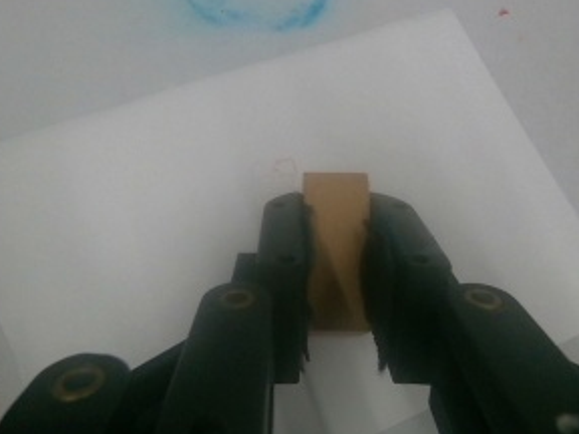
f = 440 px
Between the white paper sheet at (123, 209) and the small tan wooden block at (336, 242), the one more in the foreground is the small tan wooden block.
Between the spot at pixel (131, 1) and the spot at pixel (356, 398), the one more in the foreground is the spot at pixel (356, 398).
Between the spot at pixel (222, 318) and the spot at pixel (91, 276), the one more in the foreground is the spot at pixel (222, 318).
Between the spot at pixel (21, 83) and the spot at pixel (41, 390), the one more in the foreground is the spot at pixel (41, 390).
